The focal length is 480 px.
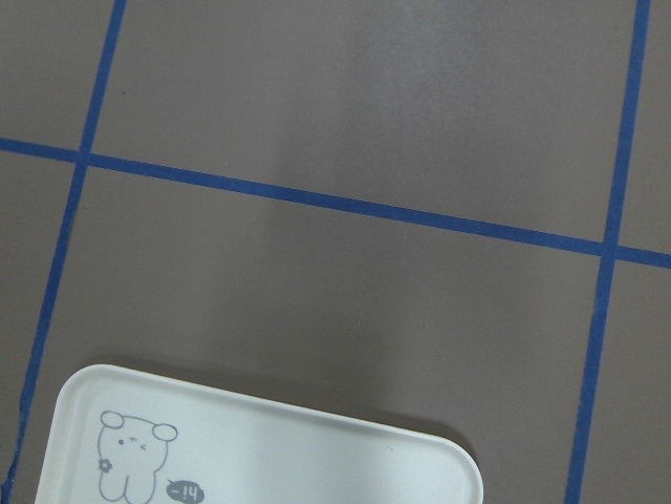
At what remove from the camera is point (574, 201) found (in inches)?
13.95

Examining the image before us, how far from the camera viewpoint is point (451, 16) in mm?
372

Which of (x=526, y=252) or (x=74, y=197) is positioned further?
(x=74, y=197)

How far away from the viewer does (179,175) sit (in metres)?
0.377

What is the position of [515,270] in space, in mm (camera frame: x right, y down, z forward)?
(131, 15, 354)

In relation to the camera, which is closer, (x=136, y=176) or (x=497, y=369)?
(x=497, y=369)

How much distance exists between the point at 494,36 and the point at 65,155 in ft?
1.142

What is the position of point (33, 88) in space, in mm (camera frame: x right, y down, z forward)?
(-246, -131, 391)

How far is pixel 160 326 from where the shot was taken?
0.369 meters

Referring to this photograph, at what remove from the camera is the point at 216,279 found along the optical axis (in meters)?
0.369

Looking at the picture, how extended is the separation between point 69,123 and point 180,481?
29.1 centimetres

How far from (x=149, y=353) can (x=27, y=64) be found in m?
0.256

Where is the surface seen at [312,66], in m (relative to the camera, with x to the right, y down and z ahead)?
(-0.018, -0.143, 0.376)

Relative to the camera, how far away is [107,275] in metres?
0.375

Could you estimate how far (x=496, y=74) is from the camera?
1.200 ft

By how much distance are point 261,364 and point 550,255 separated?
0.228 metres

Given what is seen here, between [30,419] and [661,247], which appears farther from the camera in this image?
[30,419]

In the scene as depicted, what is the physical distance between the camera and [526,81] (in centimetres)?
36.4

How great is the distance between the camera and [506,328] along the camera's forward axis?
1.152 feet

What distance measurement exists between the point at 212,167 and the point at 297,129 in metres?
0.072

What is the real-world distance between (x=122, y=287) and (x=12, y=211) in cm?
11.1
